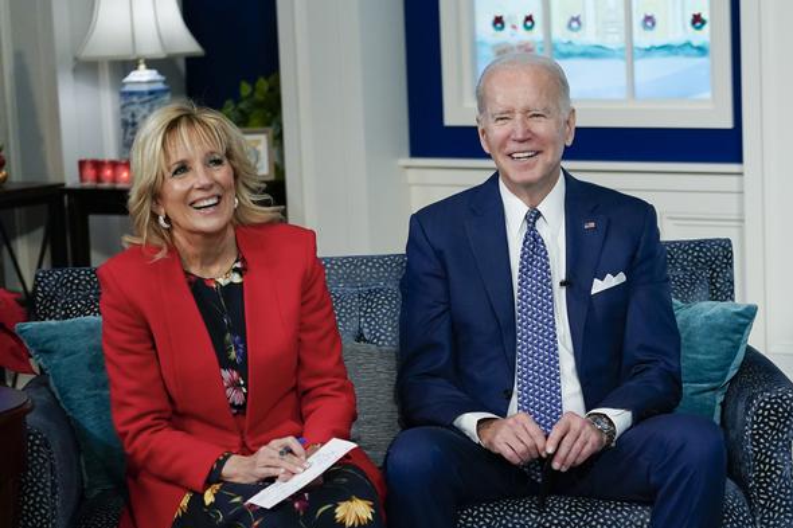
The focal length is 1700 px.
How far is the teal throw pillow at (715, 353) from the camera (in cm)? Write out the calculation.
Edge pixels: (716, 300), (716, 422)
True size ≈ 24.0 cm
Apparent size = 422 - 300 = 122 px
Distance from the camera = focal length × true size / apparent size = 1700 × 24.0 / 122 = 334.4 cm
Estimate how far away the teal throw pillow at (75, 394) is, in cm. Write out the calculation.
Edge pixels: (67, 318), (97, 494)
True size ≈ 33.6 cm
Apparent size = √((97 - 67)² + (494 - 318)²) = 179 px
Distance from the camera = focal length × true size / apparent size = 1700 × 33.6 / 179 = 319.1 cm
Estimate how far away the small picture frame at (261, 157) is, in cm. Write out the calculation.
Edge pixels: (258, 128), (265, 180)
True size ≈ 17.1 cm
Apparent size = √((265 - 258)² + (180 - 128)²) = 52 px
Distance from the camera = focal length × true size / apparent size = 1700 × 17.1 / 52 = 559.0 cm
